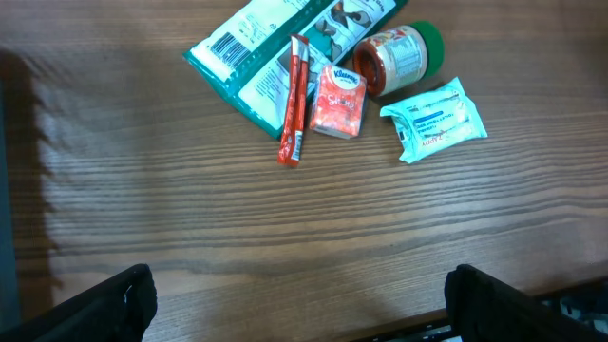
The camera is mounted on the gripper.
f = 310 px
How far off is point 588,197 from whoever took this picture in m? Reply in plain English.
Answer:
Maybe 0.424 m.
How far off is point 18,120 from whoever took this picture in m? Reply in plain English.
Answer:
Maybe 0.312 m.
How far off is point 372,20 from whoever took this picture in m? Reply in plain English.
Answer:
Maybe 0.388 m.
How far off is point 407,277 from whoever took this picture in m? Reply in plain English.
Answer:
Maybe 0.361 m.
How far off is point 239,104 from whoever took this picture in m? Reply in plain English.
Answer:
Maybe 0.340 m.
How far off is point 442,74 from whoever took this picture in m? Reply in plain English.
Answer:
Maybe 0.410 m.
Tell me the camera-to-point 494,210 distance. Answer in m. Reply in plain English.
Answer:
Approximately 0.395 m.
